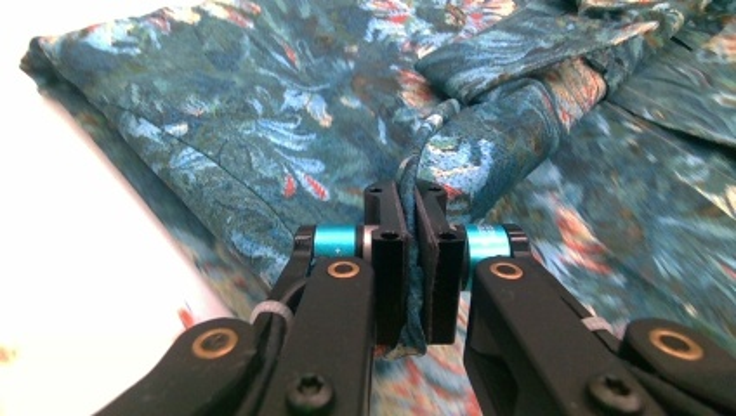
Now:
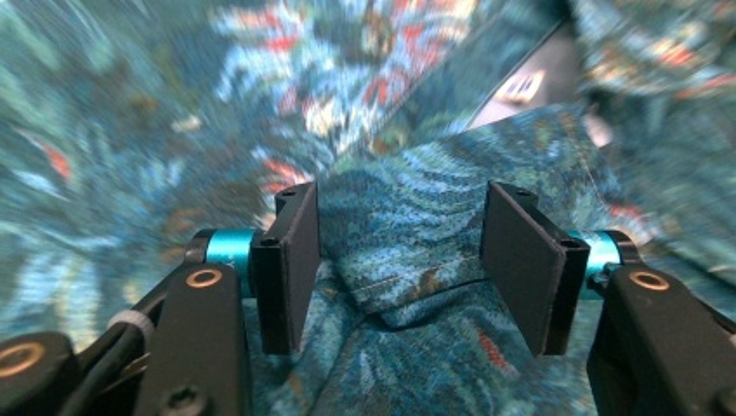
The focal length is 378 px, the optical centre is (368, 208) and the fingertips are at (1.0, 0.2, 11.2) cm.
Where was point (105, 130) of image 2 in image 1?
[309, 47]
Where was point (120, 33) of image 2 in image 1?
[314, 3]
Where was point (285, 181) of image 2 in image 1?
[411, 78]
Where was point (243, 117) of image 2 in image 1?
[381, 51]
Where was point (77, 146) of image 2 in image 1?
[297, 49]
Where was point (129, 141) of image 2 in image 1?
[321, 53]
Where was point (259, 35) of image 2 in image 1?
[385, 13]
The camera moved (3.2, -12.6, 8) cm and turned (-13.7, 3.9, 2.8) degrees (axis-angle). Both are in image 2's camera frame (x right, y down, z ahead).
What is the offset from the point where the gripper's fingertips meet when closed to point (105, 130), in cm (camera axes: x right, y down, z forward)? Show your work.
Match in image 1: (309, 47)
Lens distortion: small
Without the rotation = (309, 47) rotated by (13.7, -3.9, -2.8) degrees = (260, -74)
Parallax in y = -74 - 130 = -204 px
Pixels from centre = -74 - 208 = -282 px
Depth = (focal length · move down - pixels from centre · move ahead) / parallax = (378 · (-12.6) - (-282) · 8) / (-204) = (-4762.8 - (-2256)) / (-204) = -2506.8 / (-204) = 12.3 cm
Right of the camera ≈ -8.7 cm
Down from the camera ≈ -2.6 cm
From the fingertips = (right, down, depth) - fingertips = (-8.7, -2.6, 12.3) - (1.0, 0.2, 11.2) = (-9.7, -2.8, 1.1) cm
Is that point where the fingertips would close? no
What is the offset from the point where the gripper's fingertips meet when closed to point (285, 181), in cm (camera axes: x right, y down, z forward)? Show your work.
Match in image 1: (411, 78)
Lens distortion: small
Without the rotation = (411, 78) rotated by (13.7, -3.9, -2.8) degrees = (379, -35)
Parallax in y = -35 - 181 = -216 px
Pixels from centre = -35 - 208 = -243 px
Depth = (focal length · move down - pixels from centre · move ahead) / parallax = (378 · (-12.6) - (-243) · 8) / (-216) = (-4762.8 - (-1944)) / (-216) = -2818.8 / (-216) = 13.1 cm
Right of the camera = (x - centre x) · depth / focal length = (285 - 368) · 13.1 / 378 = -2.9 cm
Down from the camera = (y - centre y) · depth / focal length = (181 - 208) · 13.1 / 378 = -0.9 cm
From the fingertips = (right, down, depth) - fingertips = (-2.9, -0.9, 13.1) - (1.0, 0.2, 11.2) = (-3.9, -1.1, 1.9) cm
Is that point where the fingertips would close? no
